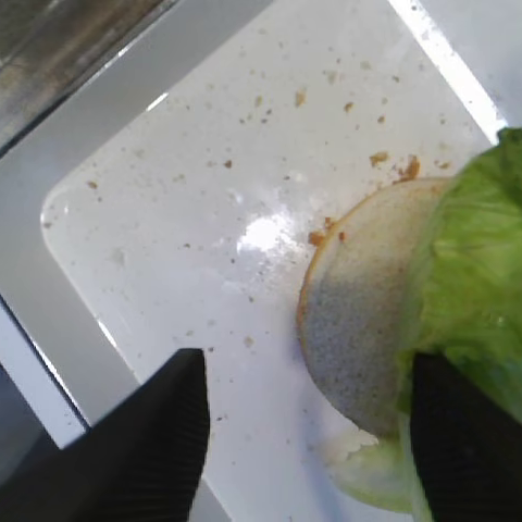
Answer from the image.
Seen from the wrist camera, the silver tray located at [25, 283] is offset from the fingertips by 10.4 centimeters to the left.
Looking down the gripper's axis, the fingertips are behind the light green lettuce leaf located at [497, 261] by 1.5 centimeters.
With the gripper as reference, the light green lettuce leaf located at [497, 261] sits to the right.
